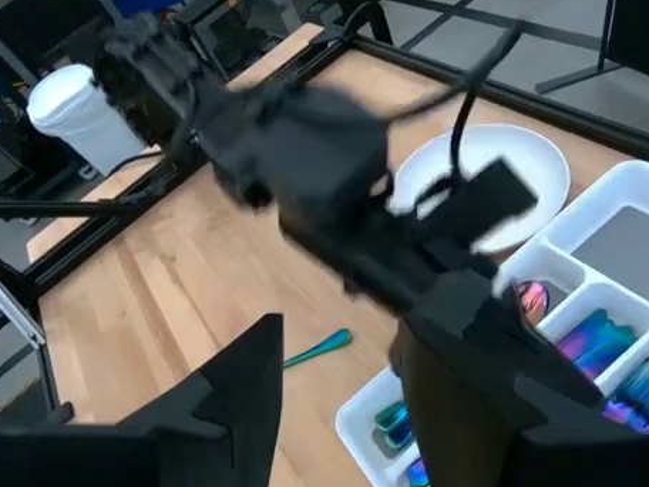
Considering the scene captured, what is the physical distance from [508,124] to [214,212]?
0.45 m

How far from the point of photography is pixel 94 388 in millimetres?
609

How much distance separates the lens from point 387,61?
79.9 cm

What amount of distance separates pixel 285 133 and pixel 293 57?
28.74 inches

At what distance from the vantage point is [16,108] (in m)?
2.50

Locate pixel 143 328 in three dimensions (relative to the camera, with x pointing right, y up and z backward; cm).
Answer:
(-25.9, -12.1, -64.1)

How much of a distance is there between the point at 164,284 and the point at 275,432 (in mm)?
634

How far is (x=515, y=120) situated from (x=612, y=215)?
0.19 meters

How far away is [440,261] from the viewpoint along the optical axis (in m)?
0.27

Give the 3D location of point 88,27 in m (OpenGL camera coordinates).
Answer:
(-1.484, 1.357, -2.815)

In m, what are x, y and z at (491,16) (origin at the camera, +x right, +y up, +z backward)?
(0.778, 1.061, -2.199)

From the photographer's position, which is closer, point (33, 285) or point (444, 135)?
point (444, 135)

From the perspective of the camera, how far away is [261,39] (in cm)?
259.8

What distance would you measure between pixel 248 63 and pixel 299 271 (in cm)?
229.2

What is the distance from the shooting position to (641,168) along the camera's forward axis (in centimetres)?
45.5

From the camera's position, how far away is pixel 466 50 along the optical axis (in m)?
2.16

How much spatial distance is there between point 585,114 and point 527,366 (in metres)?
0.42

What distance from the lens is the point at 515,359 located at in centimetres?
25.8

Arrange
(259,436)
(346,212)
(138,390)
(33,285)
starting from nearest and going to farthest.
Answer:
(259,436) < (346,212) < (138,390) < (33,285)

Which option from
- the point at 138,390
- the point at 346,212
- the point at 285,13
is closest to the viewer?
the point at 346,212

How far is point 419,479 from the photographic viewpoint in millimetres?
394

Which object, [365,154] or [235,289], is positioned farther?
[235,289]
